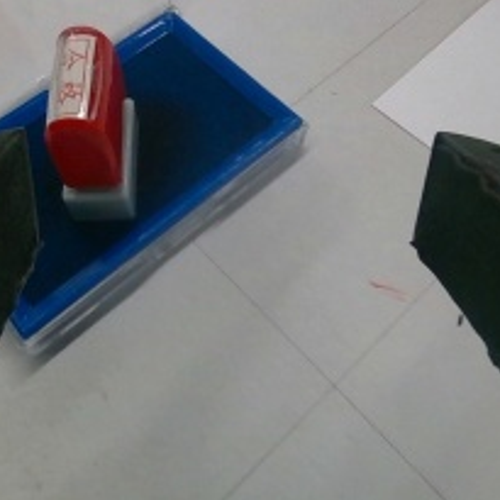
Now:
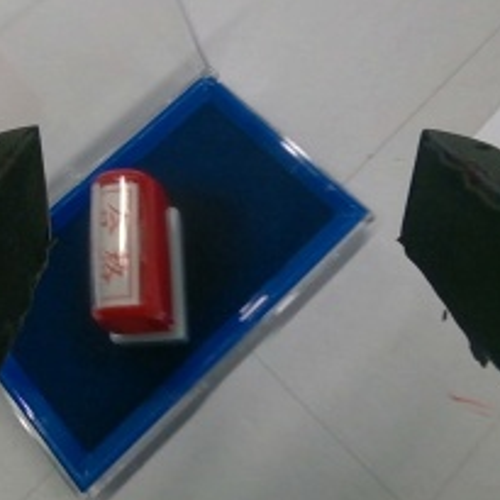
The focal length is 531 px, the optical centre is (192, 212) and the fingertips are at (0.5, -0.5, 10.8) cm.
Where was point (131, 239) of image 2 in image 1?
[86, 73]
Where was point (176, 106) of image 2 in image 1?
[143, 34]
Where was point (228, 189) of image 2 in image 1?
[181, 98]
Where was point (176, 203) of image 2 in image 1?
[133, 96]
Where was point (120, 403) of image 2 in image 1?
[67, 265]
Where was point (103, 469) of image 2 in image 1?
[46, 320]
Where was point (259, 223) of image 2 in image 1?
[207, 125]
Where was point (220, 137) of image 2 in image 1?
[179, 59]
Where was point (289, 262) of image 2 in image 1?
[230, 157]
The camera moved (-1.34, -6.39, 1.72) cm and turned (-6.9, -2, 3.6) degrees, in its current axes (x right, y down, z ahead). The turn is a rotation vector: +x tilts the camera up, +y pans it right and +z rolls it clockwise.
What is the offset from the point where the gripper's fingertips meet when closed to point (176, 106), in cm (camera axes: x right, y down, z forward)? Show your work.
In image 1: (143, 34)
Lens distortion: small
With the camera's turn undone = (143, 34) rotated by (6.9, 2, -3.6) degrees = (146, -37)
Disparity in y = -37 − 106 = -143 px
Pixels from centre = -37 − 212 = -249 px
Depth = (focal length × move down − pixels from centre × move ahead) / disparity = (531 × (-6.39) − (-249) × 1.72) / (-143) = (-3393.09 − (-428.28)) / (-143) = -2964.81 / (-143) = 20.7 cm
Right of the camera = (x − centre x) × depth / focal length = (176 − 192) × 20.7 / 531 = -0.6 cm
Down from the camera = (y − centre y) × depth / focal length = (106 − 212) × 20.7 / 531 = -4.1 cm
Offset = (right, down, depth) − fingertips = (-0.6, -4.1, 20.7) − (0.5, -0.5, 10.8) = (-1.1, -3.6, 9.9) cm
Between the fingers? no
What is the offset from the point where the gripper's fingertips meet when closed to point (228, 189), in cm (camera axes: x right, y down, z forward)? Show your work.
In image 1: (181, 98)
Lens distortion: small
With the camera's turn undone = (181, 98) rotated by (6.9, 2, -3.6) degrees = (190, 29)
Disparity in y = 29 − 189 = -160 px
Pixels from centre = 29 − 212 = -183 px
Depth = (focal length × move down − pixels from centre × move ahead) / disparity = (531 × (-6.39) − (-183) × 1.72) / (-160) = (-3393.09 − (-314.76)) / (-160) = -3078.33 / (-160) = 19.2 cm
Right of the camera = (x − centre x) × depth / focal length = (228 − 192) × 19.2 / 531 = 1.3 cm
Down from the camera = (y − centre y) × depth / focal length = (189 − 212) × 19.2 / 531 = -0.8 cm
Offset = (right, down, depth) − fingertips = (1.3, -0.8, 19.2) − (0.5, -0.5, 10.8) = (0.8, -0.3, 8.4) cm
Between the fingers? no
